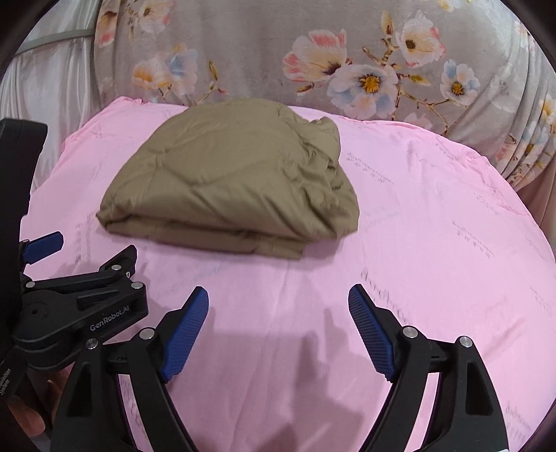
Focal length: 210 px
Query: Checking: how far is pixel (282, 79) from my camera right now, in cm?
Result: 50.6
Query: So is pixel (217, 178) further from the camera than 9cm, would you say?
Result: Yep.
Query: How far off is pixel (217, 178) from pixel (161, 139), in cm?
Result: 11.9
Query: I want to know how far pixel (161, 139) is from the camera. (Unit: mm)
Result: 200
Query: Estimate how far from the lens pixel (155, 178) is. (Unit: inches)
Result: 6.3
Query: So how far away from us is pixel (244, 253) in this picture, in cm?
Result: 18.8
